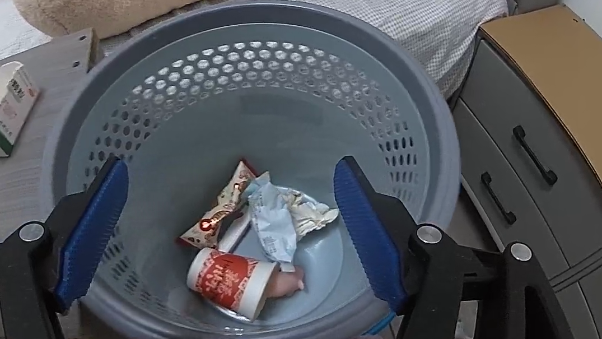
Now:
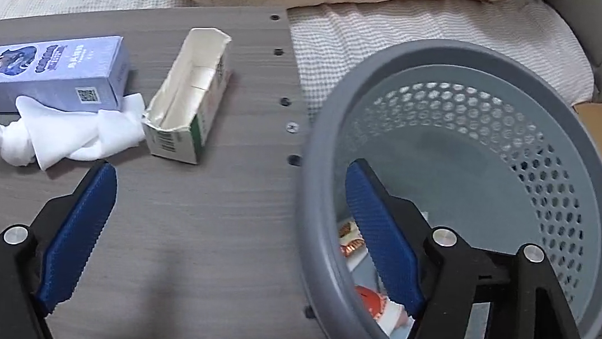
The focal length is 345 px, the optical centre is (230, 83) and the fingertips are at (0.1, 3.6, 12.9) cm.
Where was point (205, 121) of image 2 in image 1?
[7, 125]
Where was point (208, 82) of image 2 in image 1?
[1, 98]
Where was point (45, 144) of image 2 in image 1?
out of view
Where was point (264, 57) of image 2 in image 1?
[65, 71]
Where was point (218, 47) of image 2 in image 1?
[11, 73]
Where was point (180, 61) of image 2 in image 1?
out of view
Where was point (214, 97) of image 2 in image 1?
[15, 108]
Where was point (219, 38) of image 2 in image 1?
[14, 67]
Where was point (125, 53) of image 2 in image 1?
out of view
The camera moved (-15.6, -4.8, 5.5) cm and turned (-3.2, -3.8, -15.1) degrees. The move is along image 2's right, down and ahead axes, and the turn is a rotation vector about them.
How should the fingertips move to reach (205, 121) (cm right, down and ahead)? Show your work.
Same point in image 1: (7, 125)
Lens distortion: too large to triangulate
Estimated depth ≈ 19.9 cm
Right of the camera = (x - centre x) · depth / focal length = (205 - 230) · 19.9 / 345 = -1.4 cm
Down from the camera = (y - centre y) · depth / focal length = (121 - 83) · 19.9 / 345 = 2.2 cm
Offset = (right, down, depth) - fingertips = (-1.4, 2.2, 19.9) - (0.1, 3.6, 12.9) = (-1.5, -1.4, 7.0) cm
Between the fingers? no
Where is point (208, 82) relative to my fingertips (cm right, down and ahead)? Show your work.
Same point in image 1: (1, 98)
Lens distortion: too large to triangulate
Estimated depth ≈ 19.5 cm
Right of the camera = (x - centre x) · depth / focal length = (208 - 230) · 19.5 / 345 = -1.2 cm
Down from the camera = (y - centre y) · depth / focal length = (82 - 83) · 19.5 / 345 = -0.1 cm
Offset = (right, down, depth) - fingertips = (-1.2, -0.1, 19.5) - (0.1, 3.6, 12.9) = (-1.3, -3.7, 6.6) cm
Between the fingers? no
